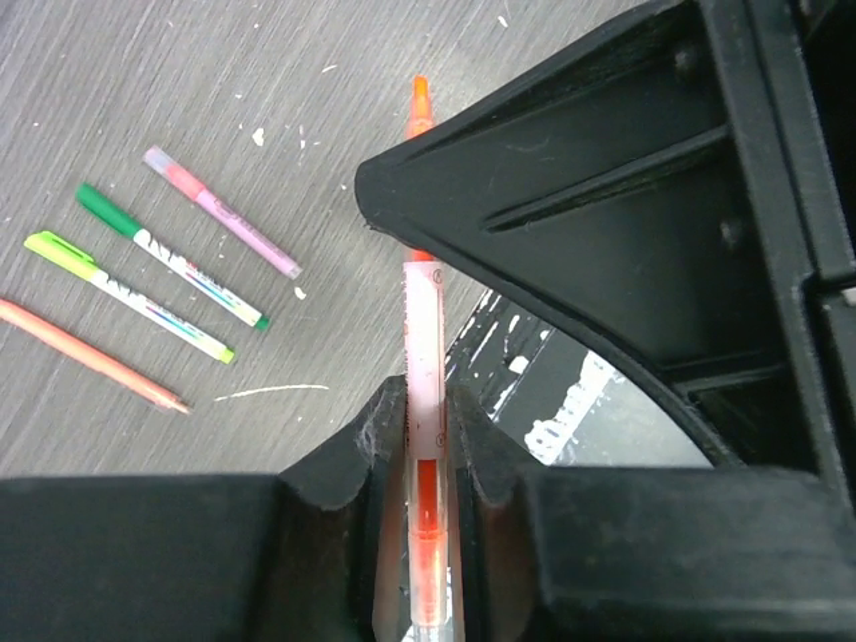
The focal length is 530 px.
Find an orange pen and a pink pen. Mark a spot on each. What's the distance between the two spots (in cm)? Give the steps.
Orange pen: at (14, 313), depth ~ 32.7 cm
Pink pen: at (158, 161), depth ~ 32.7 cm
Difference across the image ~ 13.3 cm
Depth difference = 32.7 - 32.7 = 0.0 cm
Distance = sqrt(difference across the image**2 + depth difference**2) = sqrt(13.3**2 + 0.0**2) = 13.3 cm
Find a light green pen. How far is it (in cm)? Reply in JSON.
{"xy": [46, 244], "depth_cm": 32.1}
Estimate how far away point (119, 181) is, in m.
0.33
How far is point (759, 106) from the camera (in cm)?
7.7
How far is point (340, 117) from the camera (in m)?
0.35
